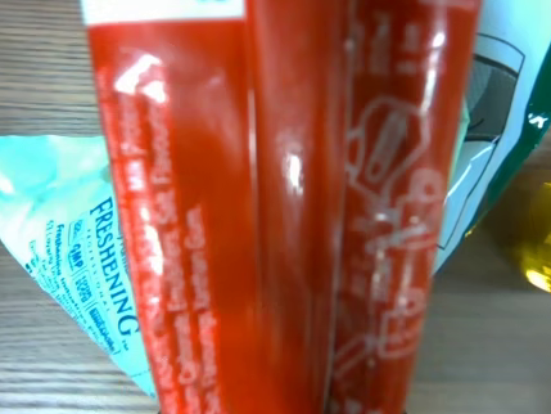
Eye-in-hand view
Operator: Checking: how far is the point at (505, 271) from my camera right now?
A. 8.7 cm B. 13.3 cm C. 20.3 cm D. 5.7 cm
Robot: C
Operator: Camera distance of the point at (511, 220)?
A. 20.1 cm B. 12.6 cm C. 7.9 cm
Robot: A
Operator: Find the distance between the point at (445, 403) and the camera.
A. 20.7 cm B. 14.0 cm C. 30.5 cm
Robot: A
